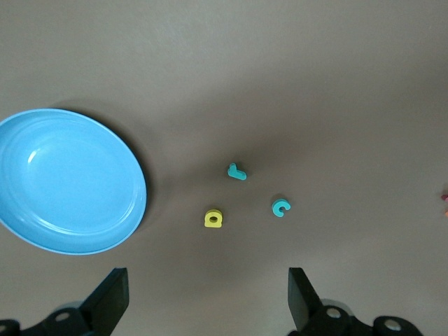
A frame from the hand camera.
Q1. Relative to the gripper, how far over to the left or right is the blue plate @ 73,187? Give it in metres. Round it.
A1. left by 0.19 m

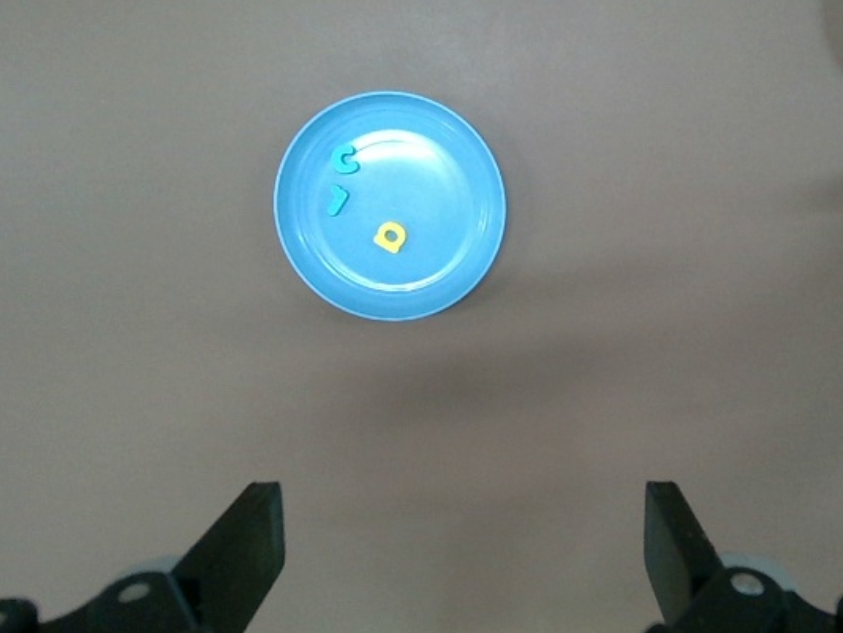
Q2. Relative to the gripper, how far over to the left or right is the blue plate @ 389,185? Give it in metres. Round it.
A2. left by 0.09 m

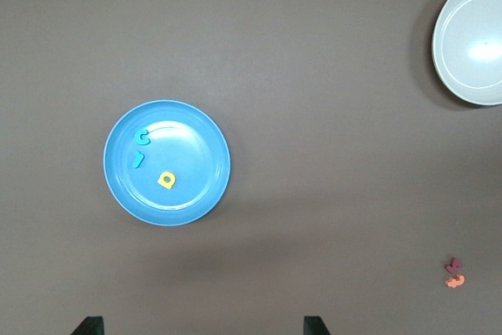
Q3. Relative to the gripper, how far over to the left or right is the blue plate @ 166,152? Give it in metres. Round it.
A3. left by 0.09 m

